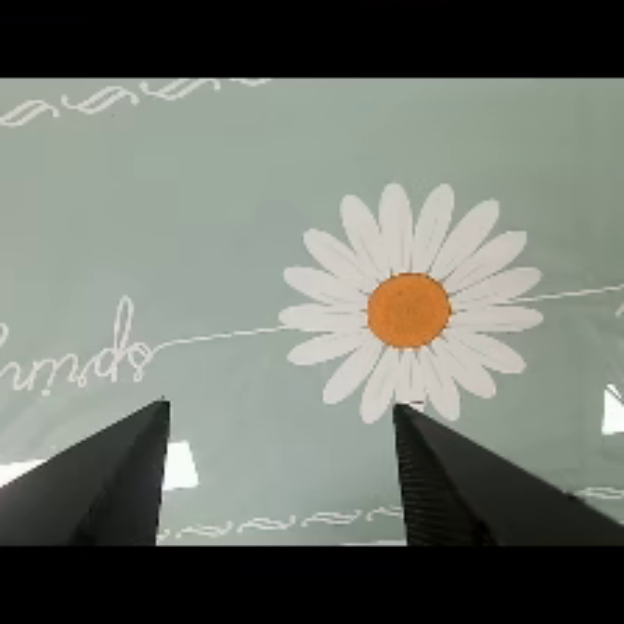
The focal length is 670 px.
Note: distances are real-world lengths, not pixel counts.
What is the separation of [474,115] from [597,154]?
0.06 m

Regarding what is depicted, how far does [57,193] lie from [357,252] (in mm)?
139

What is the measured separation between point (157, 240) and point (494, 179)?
0.15 meters

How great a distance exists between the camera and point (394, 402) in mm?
334

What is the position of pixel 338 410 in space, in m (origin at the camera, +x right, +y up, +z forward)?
(0.024, -0.045, 0.338)

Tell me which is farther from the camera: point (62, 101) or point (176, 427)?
point (176, 427)

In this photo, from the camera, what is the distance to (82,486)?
8.4cm

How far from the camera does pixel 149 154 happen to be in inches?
11.55

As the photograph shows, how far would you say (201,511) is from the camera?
1.199 ft

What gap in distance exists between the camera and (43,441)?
353 mm

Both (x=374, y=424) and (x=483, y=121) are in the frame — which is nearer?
(x=483, y=121)

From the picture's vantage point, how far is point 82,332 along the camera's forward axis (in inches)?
12.91

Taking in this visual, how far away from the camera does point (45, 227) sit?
1.012 ft

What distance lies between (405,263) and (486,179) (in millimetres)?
50

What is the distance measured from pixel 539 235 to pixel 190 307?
163 mm

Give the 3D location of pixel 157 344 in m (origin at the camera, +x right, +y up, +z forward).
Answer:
(-0.065, -0.010, 0.328)

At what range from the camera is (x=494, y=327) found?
31.7 centimetres

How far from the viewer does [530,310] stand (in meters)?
0.31

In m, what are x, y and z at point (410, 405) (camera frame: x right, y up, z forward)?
(0.060, -0.041, 0.333)

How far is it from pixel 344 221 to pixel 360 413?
99 mm
